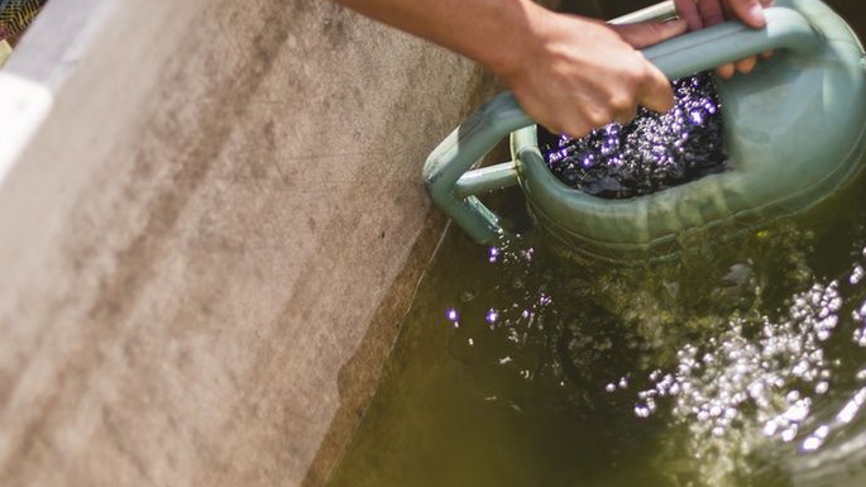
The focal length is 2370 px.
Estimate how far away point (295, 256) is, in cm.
159.3
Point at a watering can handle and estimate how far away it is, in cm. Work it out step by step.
Pixel: (513, 118)
Edge pixels: (425, 187), (793, 9)
Size in pixels = sqrt((793 - 425)**2 + (187 - 9)**2) = 409 px
Physical size ~ 26.3 cm
Depth = focal length * physical size / size in pixels = 2370 * 26.3 / 409 = 152.4 cm
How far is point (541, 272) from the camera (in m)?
1.71
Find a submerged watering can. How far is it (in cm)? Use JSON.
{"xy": [805, 90], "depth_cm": 153.6}
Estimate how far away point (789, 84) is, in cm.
153.5
